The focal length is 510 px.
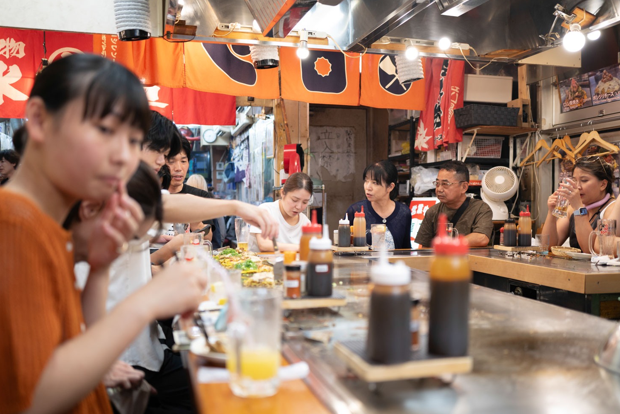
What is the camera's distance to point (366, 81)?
6373 mm

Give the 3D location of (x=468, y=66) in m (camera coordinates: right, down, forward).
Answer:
(2.26, -1.99, 7.30)

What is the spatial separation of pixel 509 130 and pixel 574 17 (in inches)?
152

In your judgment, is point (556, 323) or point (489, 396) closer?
point (489, 396)

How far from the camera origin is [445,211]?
16.8 ft

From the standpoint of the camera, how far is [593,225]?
419 cm

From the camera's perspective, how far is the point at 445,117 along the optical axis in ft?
23.3

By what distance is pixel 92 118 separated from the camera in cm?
103

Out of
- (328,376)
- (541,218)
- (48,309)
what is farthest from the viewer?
(541,218)

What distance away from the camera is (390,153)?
9433mm

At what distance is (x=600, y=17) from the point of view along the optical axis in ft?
10.7

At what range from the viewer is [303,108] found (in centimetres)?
759

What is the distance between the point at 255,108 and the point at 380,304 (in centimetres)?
931

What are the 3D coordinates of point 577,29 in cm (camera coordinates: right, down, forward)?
(171, -113, 327)

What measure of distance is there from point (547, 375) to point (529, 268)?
2.43 metres

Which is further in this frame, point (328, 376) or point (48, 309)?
point (328, 376)

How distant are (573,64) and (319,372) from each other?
650cm

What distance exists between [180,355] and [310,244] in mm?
1077

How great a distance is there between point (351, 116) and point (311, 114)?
31.7 inches

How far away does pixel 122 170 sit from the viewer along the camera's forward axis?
109 centimetres

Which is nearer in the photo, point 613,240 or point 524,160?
point 613,240

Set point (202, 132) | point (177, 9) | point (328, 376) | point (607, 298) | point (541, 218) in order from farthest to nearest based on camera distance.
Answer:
point (202, 132) → point (541, 218) → point (177, 9) → point (607, 298) → point (328, 376)

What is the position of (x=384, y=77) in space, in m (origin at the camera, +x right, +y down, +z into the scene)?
(0.94, -1.61, 6.45)
